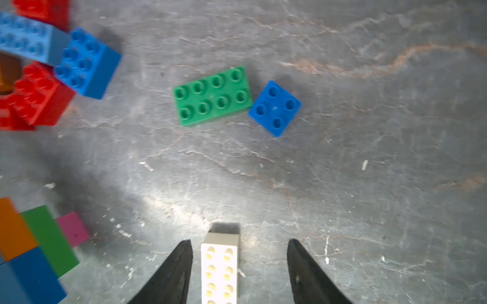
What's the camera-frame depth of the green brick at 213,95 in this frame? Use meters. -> 0.141 meters
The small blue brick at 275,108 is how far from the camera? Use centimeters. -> 13.6 centimeters
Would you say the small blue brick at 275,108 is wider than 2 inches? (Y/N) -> N
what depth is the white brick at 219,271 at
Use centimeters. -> 15.1 centimeters
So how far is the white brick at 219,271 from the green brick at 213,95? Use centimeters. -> 14.2 centimeters
